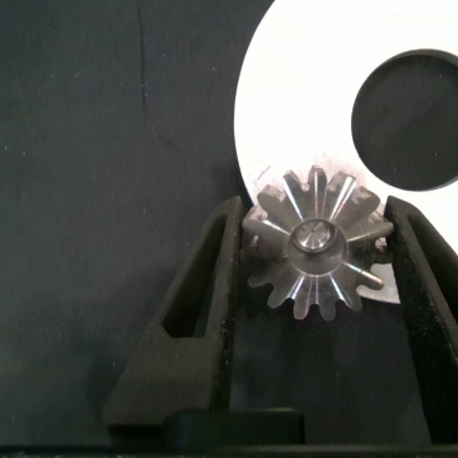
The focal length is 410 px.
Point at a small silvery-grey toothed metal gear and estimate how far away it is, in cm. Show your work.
Location: (314, 224)
Edges: (301, 318), (326, 176)
Apparent size = sqrt((326 - 301)^2 + (318 - 176)^2) = 144 px
Physical size ≈ 4.0 cm
Depth = focal length * physical size / apparent size = 410 * 4.0 / 144 = 11.4 cm
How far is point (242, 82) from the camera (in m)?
0.148
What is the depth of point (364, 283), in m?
0.112
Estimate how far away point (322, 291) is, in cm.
11.3
